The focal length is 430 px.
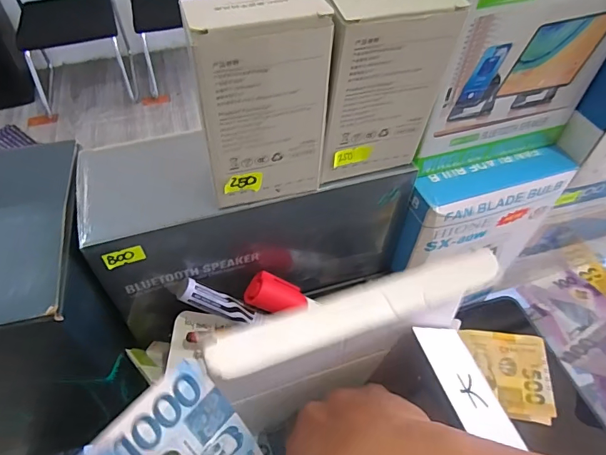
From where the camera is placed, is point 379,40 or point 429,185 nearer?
point 379,40

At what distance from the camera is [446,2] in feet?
0.624

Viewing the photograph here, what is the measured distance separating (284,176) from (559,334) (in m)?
0.333

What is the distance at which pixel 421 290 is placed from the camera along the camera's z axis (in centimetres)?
23.5

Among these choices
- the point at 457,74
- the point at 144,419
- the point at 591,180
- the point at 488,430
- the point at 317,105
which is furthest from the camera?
the point at 591,180

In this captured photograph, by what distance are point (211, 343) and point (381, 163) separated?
14.1cm

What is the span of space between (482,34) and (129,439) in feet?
0.806

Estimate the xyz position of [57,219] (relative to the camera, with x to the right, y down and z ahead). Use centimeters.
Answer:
(-13.4, -0.5, 23.0)

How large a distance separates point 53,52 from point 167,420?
2.747 meters

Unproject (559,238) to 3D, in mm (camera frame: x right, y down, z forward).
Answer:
(225, 9, 397)

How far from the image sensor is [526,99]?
0.867ft

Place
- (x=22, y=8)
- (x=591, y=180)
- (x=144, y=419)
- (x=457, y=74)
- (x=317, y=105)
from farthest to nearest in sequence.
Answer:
(x=22, y=8) > (x=591, y=180) > (x=457, y=74) > (x=317, y=105) > (x=144, y=419)

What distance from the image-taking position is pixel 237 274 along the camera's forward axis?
300mm

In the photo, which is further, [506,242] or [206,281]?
[506,242]

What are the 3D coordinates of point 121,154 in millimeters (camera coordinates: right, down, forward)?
(-122, -49, 283)

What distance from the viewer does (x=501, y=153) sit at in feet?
0.979

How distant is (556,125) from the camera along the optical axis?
296mm

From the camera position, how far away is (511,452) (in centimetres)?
20.0

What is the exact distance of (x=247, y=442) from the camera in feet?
0.734

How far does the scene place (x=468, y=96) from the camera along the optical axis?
0.804 ft

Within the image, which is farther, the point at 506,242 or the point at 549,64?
the point at 506,242

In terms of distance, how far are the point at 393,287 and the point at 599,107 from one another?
0.577 feet
